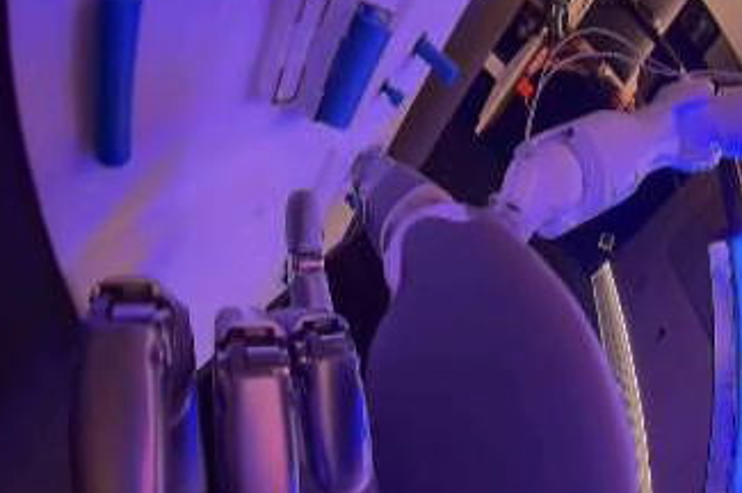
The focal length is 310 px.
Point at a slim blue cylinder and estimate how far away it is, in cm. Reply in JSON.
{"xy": [366, 39], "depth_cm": 14.8}
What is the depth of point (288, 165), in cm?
22.3
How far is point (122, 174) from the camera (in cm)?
10.2
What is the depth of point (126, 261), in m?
0.129
